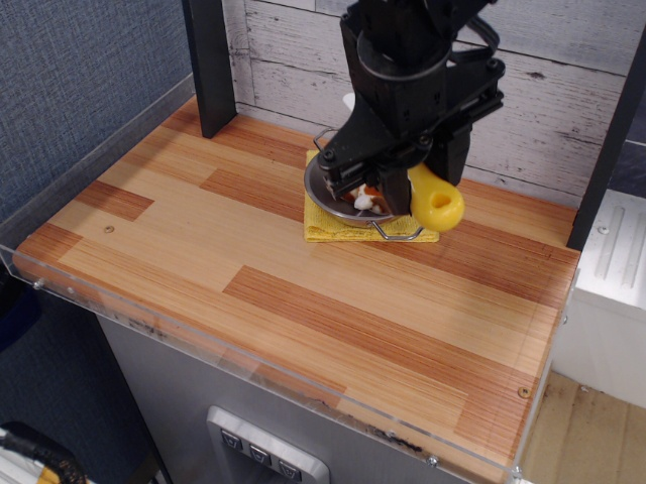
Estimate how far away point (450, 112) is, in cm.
30.6
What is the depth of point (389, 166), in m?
0.302
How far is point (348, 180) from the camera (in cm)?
30.7
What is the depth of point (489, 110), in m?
0.322
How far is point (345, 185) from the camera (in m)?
0.309
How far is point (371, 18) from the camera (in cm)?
24.7
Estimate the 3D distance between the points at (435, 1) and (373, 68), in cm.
4.2
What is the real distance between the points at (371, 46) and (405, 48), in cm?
2.1
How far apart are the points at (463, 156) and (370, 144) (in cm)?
6.2
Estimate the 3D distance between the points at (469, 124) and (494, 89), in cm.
2.8
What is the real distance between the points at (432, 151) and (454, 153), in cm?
2.7
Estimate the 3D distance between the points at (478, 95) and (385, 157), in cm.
6.2
